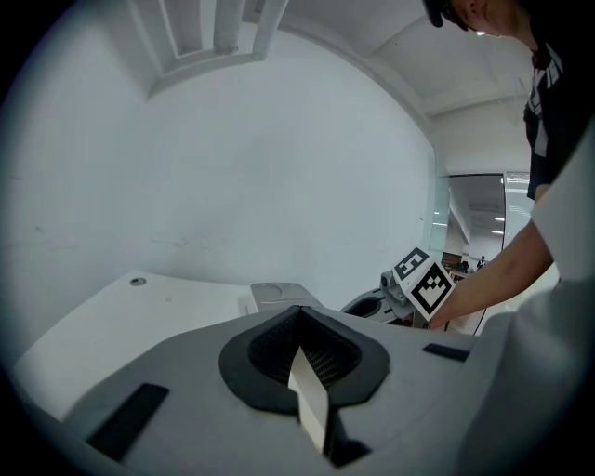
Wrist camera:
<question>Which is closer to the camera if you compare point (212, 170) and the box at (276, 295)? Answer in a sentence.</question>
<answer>In the depth comparison of point (212, 170) and the box at (276, 295), the closer one is the box at (276, 295).</answer>
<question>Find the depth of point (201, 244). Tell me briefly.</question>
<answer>The camera is separated from point (201, 244) by 550 mm.</answer>
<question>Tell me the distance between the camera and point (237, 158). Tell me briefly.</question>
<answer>The scene depth at point (237, 158) is 550 mm.</answer>
